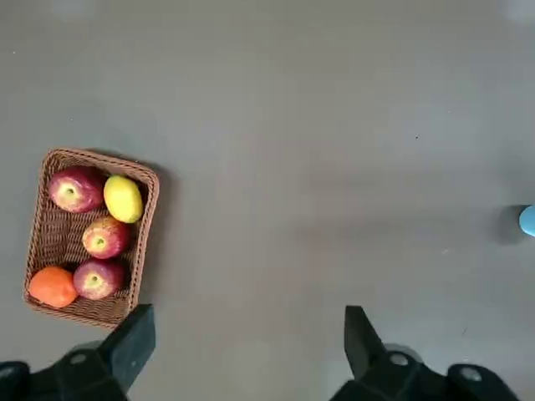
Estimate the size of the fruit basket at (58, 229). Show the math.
Real span ≈ 29.7 cm
Edges: (73, 319), (104, 156)
Span in pixels = √((104 - 73)² + (319 - 156)²) = 166 px
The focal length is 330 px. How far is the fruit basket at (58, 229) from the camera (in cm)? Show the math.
Depth = focal length × real span / span in pixels = 330 × 29.7 / 166 = 59.0 cm
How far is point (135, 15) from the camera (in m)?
0.556
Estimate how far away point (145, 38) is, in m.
0.562
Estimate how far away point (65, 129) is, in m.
0.580
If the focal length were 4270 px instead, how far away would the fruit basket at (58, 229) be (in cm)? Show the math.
Depth = focal length × real span / span in pixels = 4270 × 29.7 / 166 = 764.0 cm
